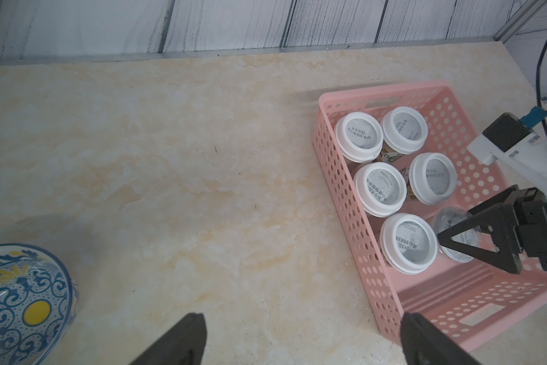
Q1. For alignment with the pink basket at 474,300, what lateral step should the arm take?
A1. 259 mm right

Q2. For alignment with the yogurt cup at 430,174, what lateral step should the arm take?
A2. 190 mm right

